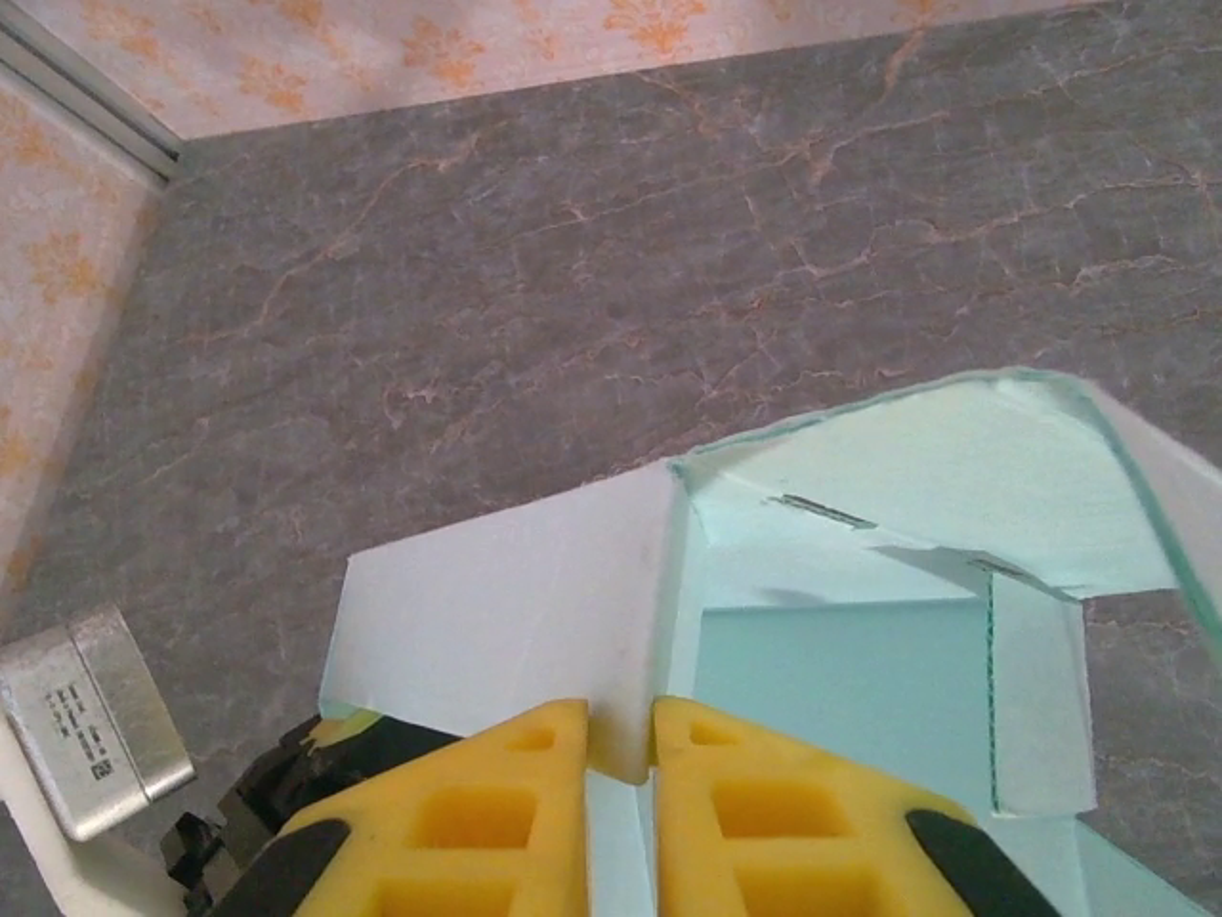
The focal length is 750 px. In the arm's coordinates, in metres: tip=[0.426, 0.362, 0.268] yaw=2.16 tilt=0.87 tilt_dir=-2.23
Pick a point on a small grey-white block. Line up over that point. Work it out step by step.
Small grey-white block: at (86, 726)
Where the gripper would land: (621, 733)
Offset right in the picture ≈ -0.121 m
Offset up in the picture ≈ 0.000 m
Picture right, in the arm's axes = (cos(yaw), sin(yaw)) = (cos(2.16), sin(2.16)) = (-0.556, 0.831)
Picture up, in the arm's axes = (-sin(yaw), cos(yaw)) = (-0.831, -0.556)
Move = offset right · picture right + offset up · picture up = -0.121 · (-0.556, 0.831) + 0.000 · (-0.831, -0.556) = (0.067, -0.101) m
New position = tip + move = (0.426, 0.362) + (0.067, -0.101) = (0.493, 0.261) m
Length of the move = √(0.067² + (-0.101)²) = 0.121 m
Already lined up (within 0.02 m)? 0.121 ≥ 0.02, so no
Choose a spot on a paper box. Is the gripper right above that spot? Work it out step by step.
Paper box: at (516, 612)
Where the gripper would land: (621, 733)
Offset right in the picture ≈ -0.023 m
Offset up in the picture ≈ 0.018 m
Picture right, in the arm's axes = (cos(yaw), sin(yaw)) = (cos(2.16), sin(2.16)) = (-0.556, 0.831)
Picture up, in the arm's axes = (-sin(yaw), cos(yaw)) = (-0.831, -0.556)
Move = offset right · picture right + offset up · picture up = -0.023 · (-0.556, 0.831) + 0.018 · (-0.831, -0.556) = (-0.002, -0.029) m
New position = tip + move = (0.426, 0.362) + (-0.002, -0.029) = (0.424, 0.333) m
Length of the move = √((-0.002)² + (-0.029)²) = 0.029 m
Lined up (within 0.02 m)? 0.029 ≥ 0.02, so no
